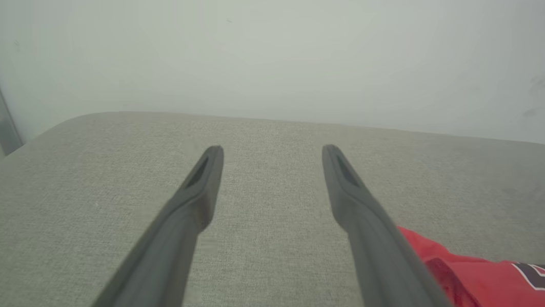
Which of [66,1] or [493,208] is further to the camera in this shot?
[66,1]

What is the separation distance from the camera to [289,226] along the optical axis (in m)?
0.271

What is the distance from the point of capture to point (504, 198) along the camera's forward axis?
0.331 m

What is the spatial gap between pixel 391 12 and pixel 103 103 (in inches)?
30.22

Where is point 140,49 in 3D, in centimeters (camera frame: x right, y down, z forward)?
(-32.1, -25.3, 60.2)

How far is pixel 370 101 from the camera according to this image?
657 mm

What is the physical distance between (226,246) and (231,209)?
0.154 feet

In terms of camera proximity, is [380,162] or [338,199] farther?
[380,162]

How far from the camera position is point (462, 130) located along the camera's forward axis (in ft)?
2.279

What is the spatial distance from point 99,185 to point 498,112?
0.926m

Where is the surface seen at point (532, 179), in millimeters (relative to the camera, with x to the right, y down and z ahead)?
(415, 44, 375)

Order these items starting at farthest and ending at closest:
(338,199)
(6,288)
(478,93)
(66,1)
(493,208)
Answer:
(478,93) > (66,1) > (493,208) > (6,288) > (338,199)

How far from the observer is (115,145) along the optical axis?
0.385 metres

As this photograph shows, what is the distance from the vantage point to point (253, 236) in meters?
0.258

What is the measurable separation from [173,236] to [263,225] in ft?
0.689

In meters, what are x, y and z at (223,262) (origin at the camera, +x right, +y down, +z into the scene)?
(-0.044, 0.097, 0.234)

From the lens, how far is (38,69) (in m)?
0.637

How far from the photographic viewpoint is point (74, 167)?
336 millimetres

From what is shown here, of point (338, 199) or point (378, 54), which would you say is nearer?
point (338, 199)

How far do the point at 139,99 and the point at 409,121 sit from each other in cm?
74.2

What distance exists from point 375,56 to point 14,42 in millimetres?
903

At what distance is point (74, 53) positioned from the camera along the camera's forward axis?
0.612m

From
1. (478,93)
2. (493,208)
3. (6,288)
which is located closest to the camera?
(6,288)
